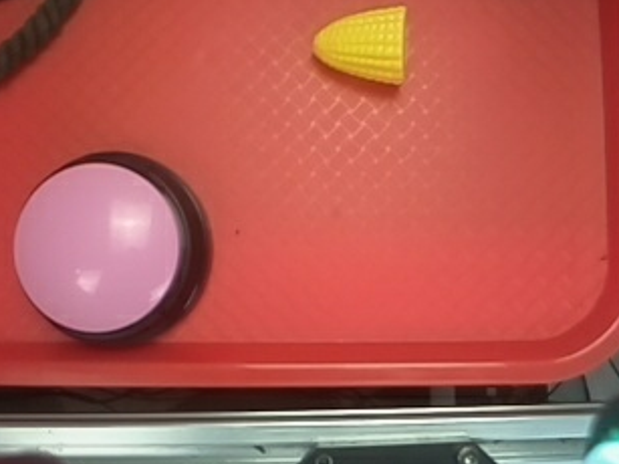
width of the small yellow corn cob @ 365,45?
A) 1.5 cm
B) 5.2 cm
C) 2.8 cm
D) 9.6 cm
C
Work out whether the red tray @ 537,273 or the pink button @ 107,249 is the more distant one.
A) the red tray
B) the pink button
A
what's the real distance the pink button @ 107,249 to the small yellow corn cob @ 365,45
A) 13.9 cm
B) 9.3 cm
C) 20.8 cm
A
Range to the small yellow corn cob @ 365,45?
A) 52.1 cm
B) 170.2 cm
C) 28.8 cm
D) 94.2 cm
C
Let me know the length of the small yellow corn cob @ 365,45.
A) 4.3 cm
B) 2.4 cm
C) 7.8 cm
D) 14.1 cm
A
